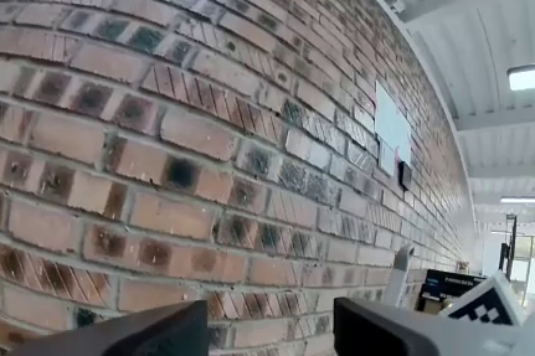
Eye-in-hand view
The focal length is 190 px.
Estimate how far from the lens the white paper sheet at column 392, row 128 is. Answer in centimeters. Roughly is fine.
55
